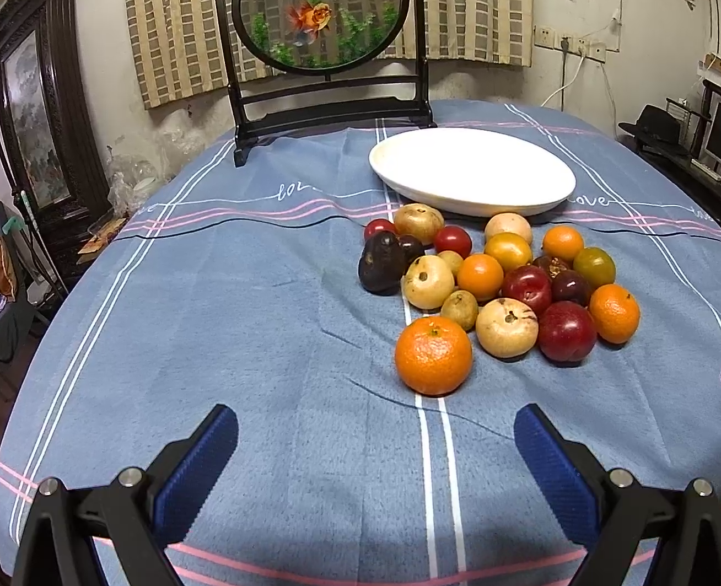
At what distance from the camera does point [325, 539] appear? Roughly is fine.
The depth of point [325, 539] is 131 mm.
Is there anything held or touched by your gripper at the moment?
No, the gripper's jaws are open and empty.
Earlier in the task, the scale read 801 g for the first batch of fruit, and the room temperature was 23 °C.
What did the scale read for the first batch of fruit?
801 g
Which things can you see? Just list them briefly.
Assorted fruit, white dish, blue tablecloth, framed ornament on a stand, curtain, black hat, wall sockets
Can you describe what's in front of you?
A pile of mixed fruit sits beside an empty white dish on a table covered with a blue cloth, with a dark framed ornament and a patterned curtain behind.
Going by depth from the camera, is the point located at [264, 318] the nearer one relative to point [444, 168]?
yes
